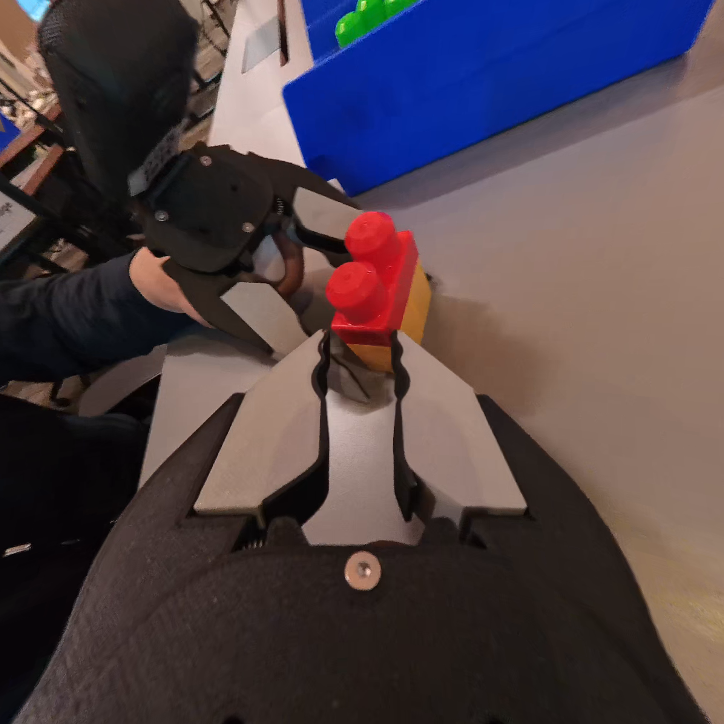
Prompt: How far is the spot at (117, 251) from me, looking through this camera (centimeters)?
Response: ~182.4 cm.

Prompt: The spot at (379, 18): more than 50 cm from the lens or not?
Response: No.

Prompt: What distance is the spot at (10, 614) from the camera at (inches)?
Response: ~10.0 in.

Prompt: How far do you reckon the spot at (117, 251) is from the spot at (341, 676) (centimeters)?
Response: ~241.5 cm.

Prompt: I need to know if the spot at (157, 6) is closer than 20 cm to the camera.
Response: Yes.

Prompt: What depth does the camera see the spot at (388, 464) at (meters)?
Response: ~0.175 m.

